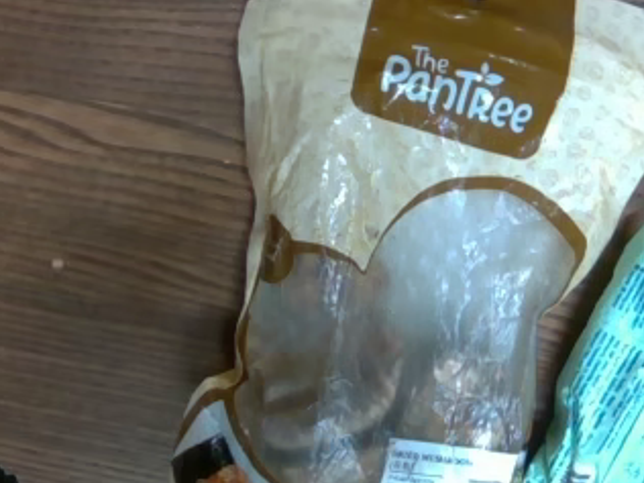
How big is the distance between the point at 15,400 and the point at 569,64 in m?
0.242

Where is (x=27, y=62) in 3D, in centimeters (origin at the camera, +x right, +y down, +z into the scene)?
(-10.7, -6.5, 24.4)

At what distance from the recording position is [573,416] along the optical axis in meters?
0.234

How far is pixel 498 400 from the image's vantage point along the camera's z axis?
230mm

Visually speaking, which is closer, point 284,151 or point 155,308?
point 284,151

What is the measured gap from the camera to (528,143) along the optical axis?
22.4 cm

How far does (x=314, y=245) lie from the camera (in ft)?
0.702

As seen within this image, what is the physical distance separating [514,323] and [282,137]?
0.103 m

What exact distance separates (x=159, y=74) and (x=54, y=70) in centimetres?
3.9

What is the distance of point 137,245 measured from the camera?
0.253 meters

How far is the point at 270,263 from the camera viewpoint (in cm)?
22.4

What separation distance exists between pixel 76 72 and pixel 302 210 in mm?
103

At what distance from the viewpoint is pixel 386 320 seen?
221 mm

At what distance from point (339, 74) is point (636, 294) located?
0.126m

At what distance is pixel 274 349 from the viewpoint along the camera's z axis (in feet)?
0.739

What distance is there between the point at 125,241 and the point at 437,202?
0.386ft

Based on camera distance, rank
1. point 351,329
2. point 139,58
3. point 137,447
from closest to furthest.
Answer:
point 351,329, point 139,58, point 137,447

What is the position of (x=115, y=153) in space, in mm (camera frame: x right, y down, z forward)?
(-77, -32, 248)

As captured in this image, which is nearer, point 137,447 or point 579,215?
point 579,215

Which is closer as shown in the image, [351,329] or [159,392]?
[351,329]

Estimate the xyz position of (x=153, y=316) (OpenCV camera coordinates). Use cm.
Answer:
(-6.5, 2.9, 25.6)

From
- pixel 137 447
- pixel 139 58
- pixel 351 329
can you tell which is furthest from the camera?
pixel 137 447

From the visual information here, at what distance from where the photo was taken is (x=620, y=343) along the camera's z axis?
8.95 inches
